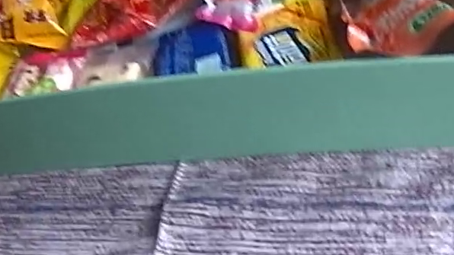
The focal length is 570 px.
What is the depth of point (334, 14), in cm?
29.5
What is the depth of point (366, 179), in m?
0.26
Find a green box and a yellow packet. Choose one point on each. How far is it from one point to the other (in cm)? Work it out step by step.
Green box: at (431, 101), depth ~ 24.2 cm
Yellow packet: at (295, 33), depth ~ 29.0 cm
Difference across the image ~ 7.5 cm
Depth difference = 29.0 - 24.2 = 4.8 cm
Straight-line distance = sqrt(difference across the image**2 + depth difference**2) = sqrt(7.5**2 + 4.8**2) = 8.9 cm
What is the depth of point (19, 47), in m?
0.34
